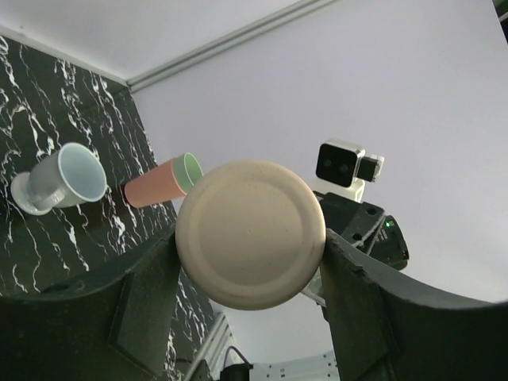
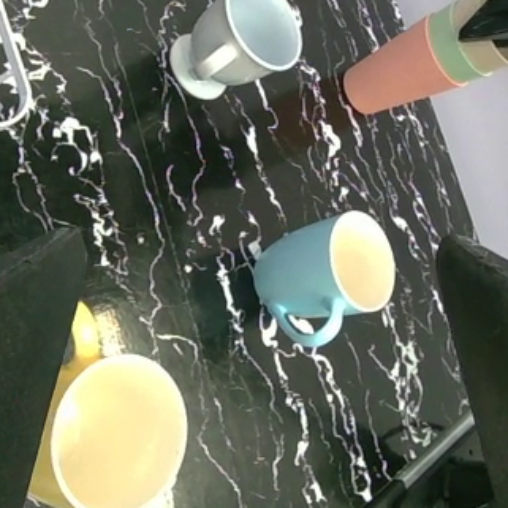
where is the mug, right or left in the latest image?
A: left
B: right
B
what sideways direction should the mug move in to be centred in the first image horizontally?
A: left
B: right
B
